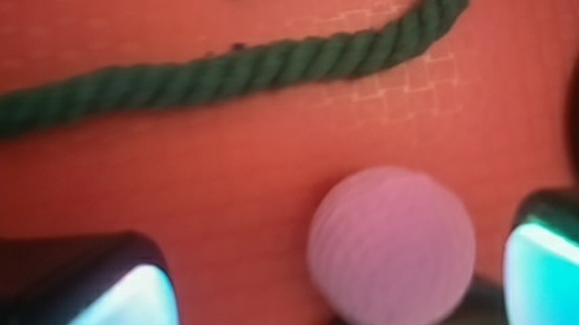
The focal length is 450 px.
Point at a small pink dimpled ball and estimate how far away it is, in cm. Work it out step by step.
Position in the image: (392, 242)
Endpoints: (311, 232), (472, 273)
Apparent size = sqrt((472 - 311)^2 + (273 - 232)^2) = 166 px
Real size: about 4.1 cm
Distance from the camera = focal length * real size / apparent size = 450 * 4.1 / 166 = 11.1 cm
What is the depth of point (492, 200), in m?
0.143
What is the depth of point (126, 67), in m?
0.116
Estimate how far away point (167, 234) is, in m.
0.123
